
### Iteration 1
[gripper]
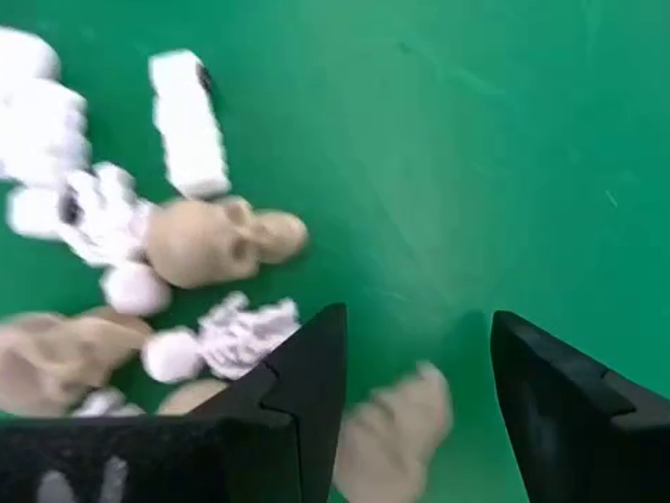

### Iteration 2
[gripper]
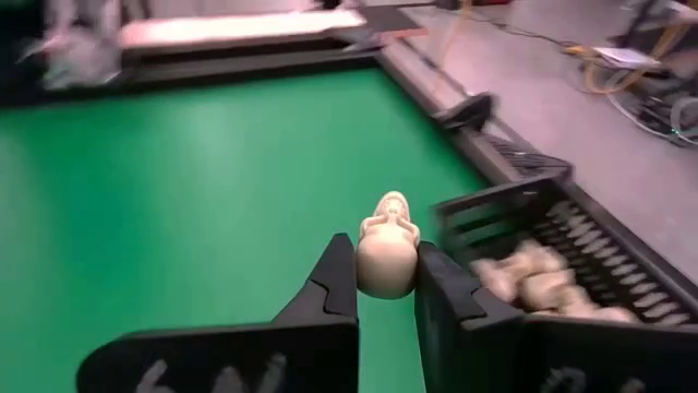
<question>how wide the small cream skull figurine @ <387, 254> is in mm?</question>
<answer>16 mm</answer>
